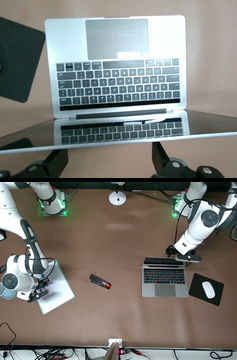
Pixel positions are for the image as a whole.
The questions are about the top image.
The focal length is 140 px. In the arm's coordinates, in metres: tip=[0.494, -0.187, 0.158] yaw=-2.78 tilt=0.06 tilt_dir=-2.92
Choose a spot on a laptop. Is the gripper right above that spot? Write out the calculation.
Laptop: pixel (116, 41)
Going straight down, the gripper lands at: (110, 140)
Gap right in the picture ~ 0.016 m
Gap up in the picture ~ 0.154 m
Picture right, in the arm's axes = (cos(yaw), sin(yaw)) = (cos(-2.78), sin(-2.78)) = (-0.935, -0.354)
Picture up, in the arm's axes = (-sin(yaw), cos(yaw)) = (0.354, -0.935)
Move = gap right * picture right + gap up * picture up = 0.016 * (-0.935, -0.354) + 0.154 * (0.354, -0.935) = (0.040, -0.150) m
Goal = tip + move = (0.494, -0.187) + (0.040, -0.150) = (0.534, -0.337) m
Distance to move = sqrt(0.040**2 + (-0.150)**2) = 0.155 m
Lined up (within 0.02 m)? 0.155 >= 0.02, so no
